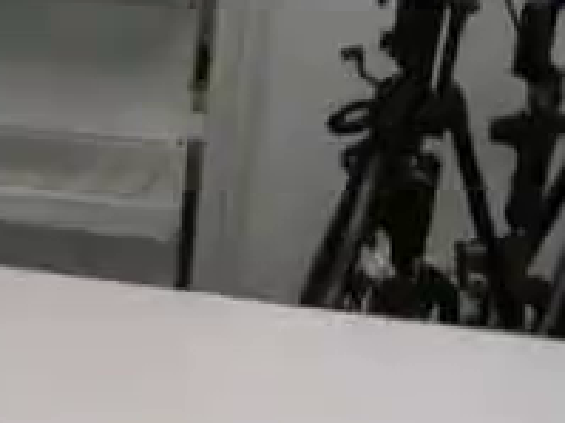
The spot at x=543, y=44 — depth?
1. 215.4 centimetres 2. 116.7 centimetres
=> 2
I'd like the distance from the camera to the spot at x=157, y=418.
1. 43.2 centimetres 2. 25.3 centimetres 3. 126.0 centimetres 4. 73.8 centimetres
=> 1
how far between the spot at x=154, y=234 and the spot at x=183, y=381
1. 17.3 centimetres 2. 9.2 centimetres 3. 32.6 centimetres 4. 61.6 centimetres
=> 4
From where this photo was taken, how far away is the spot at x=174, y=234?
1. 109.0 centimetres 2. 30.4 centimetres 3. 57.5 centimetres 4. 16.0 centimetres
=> 1
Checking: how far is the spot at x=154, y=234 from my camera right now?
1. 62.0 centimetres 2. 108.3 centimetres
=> 2
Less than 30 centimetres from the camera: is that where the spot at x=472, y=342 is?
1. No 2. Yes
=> 1
